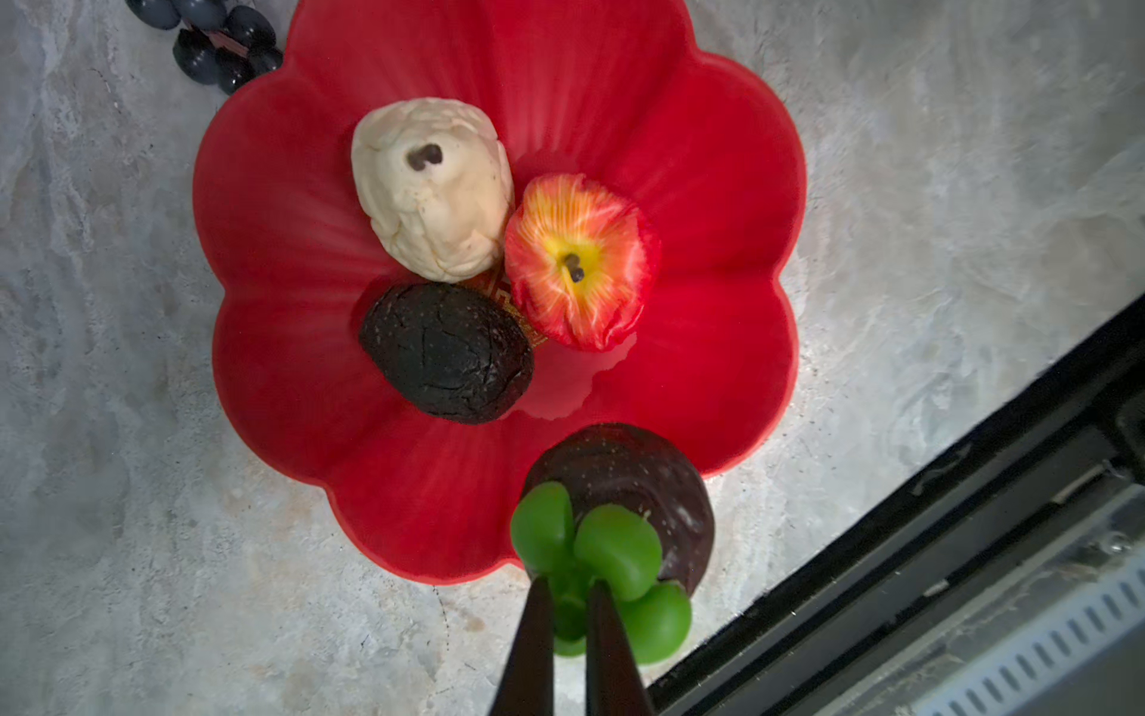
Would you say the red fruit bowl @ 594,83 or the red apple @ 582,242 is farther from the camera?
red fruit bowl
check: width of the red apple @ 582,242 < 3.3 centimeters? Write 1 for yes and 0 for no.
0
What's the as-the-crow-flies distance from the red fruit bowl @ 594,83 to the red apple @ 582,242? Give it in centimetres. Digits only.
8.9
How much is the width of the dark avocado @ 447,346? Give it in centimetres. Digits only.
7.3
